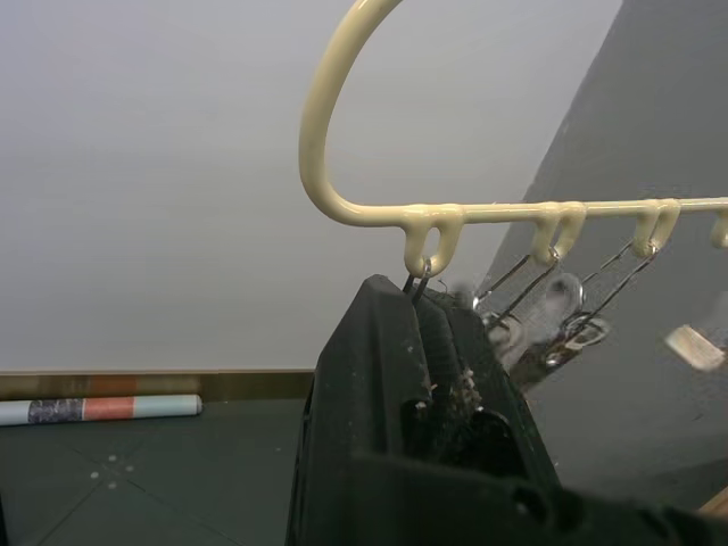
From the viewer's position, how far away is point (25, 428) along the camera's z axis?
0.922 metres

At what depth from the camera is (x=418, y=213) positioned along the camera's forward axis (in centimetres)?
9.4

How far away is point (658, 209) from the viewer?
0.452ft

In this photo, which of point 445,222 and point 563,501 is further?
point 445,222

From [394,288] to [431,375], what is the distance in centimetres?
1.8

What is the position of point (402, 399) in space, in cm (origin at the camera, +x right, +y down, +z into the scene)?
(0.5, 1.8, 6.2)

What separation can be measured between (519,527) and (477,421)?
0.065 feet

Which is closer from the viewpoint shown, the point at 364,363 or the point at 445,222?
the point at 364,363

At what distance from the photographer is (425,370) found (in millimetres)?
67

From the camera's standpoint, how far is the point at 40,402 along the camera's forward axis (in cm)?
90.2

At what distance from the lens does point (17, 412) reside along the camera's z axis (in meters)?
0.878

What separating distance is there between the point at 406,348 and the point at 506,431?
19 millimetres

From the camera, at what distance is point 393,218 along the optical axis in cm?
9.5

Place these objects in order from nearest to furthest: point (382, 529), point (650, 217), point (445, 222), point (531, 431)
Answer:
point (382, 529) → point (531, 431) → point (445, 222) → point (650, 217)

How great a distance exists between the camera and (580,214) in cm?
11.9

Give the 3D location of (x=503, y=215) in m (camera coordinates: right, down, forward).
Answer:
(0.035, -0.014, 0.111)

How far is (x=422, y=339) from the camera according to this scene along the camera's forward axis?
8.0 centimetres

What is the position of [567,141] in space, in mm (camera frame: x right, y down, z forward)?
(440, -285, 961)

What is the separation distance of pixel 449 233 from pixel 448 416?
0.149ft

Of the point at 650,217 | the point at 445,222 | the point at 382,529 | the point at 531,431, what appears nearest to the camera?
the point at 382,529

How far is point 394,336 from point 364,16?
0.175 feet

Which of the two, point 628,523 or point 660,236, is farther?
point 660,236
